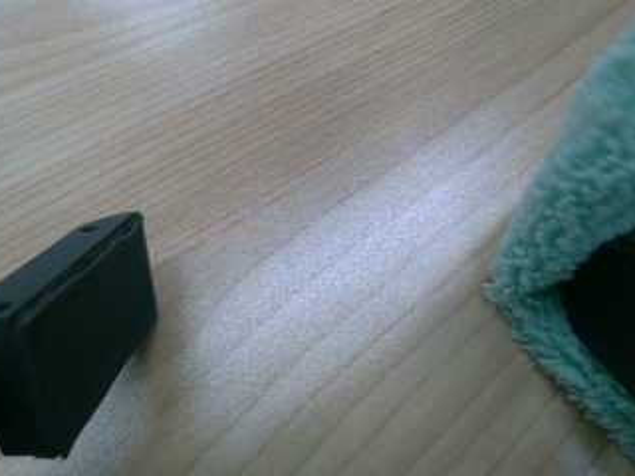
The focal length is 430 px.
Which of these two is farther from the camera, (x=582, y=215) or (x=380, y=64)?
(x=380, y=64)

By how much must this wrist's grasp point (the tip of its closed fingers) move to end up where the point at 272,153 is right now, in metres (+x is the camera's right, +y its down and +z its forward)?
(-0.025, -0.028, 0.000)

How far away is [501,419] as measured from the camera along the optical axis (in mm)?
87

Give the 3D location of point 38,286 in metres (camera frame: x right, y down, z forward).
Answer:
(-0.039, 0.007, 0.060)

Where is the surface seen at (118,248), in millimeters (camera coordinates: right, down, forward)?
(-34, 2, 75)

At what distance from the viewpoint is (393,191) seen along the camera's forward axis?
108mm

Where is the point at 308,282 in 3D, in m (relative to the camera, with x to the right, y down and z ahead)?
(-0.002, 0.010, 0.098)

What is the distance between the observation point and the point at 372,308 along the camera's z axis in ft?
0.32

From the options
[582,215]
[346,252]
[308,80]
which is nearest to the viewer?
[582,215]

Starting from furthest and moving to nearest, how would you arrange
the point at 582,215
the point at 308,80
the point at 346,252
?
the point at 308,80 > the point at 346,252 > the point at 582,215

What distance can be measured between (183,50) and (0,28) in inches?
2.21

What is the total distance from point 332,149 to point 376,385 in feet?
0.20

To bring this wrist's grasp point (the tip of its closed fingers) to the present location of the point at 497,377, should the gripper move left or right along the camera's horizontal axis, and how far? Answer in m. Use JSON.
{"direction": "right", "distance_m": 0.025}

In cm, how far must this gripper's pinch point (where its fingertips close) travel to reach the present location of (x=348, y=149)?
3.0

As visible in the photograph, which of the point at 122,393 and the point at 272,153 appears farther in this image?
the point at 272,153

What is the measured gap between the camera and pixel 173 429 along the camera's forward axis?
0.09m

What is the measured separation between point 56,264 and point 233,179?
0.167ft

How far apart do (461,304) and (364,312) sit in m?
0.02

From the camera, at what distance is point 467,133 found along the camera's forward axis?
0.12 m

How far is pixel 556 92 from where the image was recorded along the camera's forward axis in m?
0.12

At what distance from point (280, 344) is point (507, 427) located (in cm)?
4.9

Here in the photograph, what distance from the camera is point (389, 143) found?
4.47 inches

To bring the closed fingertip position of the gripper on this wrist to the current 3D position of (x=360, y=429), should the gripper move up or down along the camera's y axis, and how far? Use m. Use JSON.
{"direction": "down", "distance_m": 0.032}

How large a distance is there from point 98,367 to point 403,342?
2.32 inches

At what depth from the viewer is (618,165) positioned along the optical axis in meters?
0.07

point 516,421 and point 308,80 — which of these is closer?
point 516,421

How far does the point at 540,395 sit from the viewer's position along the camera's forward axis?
0.09 m
